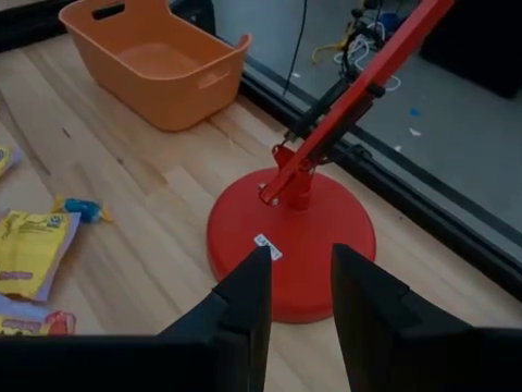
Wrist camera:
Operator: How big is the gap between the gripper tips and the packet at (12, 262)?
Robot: Approximately 26.9 centimeters.
